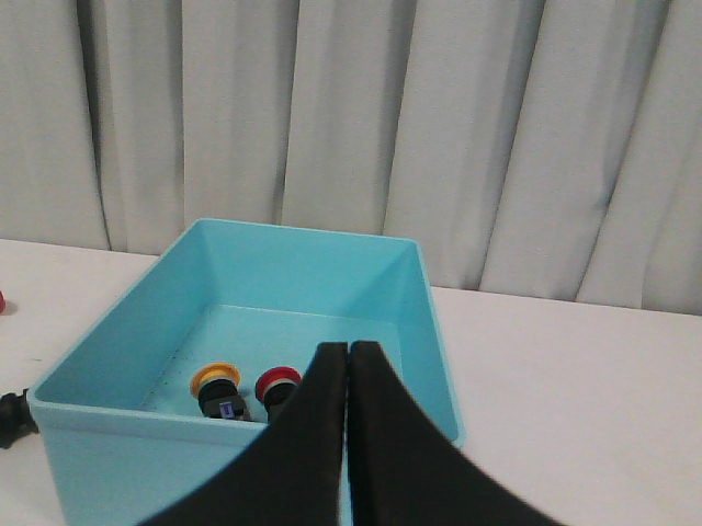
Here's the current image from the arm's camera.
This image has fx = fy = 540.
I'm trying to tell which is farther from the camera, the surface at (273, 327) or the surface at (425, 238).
The surface at (425, 238), by depth.

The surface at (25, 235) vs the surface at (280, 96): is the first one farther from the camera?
Yes.

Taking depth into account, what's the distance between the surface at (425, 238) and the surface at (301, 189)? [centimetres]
About 16.4cm apart.

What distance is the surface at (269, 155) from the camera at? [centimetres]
64.6cm, roughly.

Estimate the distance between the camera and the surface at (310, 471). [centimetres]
I'd estimate 6.7cm.

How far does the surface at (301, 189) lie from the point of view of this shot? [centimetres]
Maybe 65.3cm.

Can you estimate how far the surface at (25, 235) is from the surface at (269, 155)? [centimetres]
I get 34.3cm.

